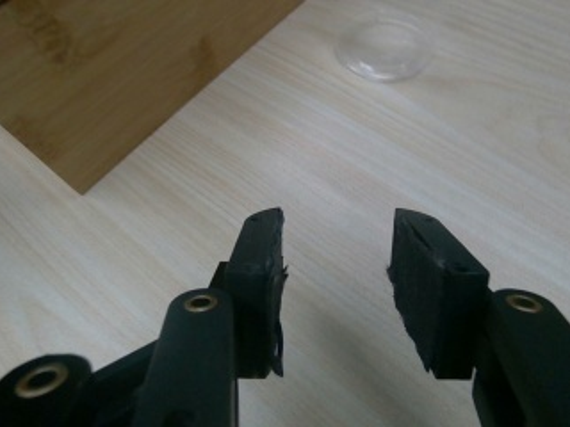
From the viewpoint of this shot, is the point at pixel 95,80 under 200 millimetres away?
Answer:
Yes.
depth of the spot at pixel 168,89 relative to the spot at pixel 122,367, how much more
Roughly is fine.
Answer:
By about 116 millimetres.
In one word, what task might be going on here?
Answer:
Grasping
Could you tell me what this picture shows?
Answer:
A black two-fingered gripper is open above a pale wood-grain surface, with a clear round object and the corner of a brown wooden piece farther back.
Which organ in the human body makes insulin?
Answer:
The pancreas
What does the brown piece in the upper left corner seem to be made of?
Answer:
Wood, possibly bamboo
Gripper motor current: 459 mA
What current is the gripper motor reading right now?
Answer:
The gripper motor current is 459 mA.
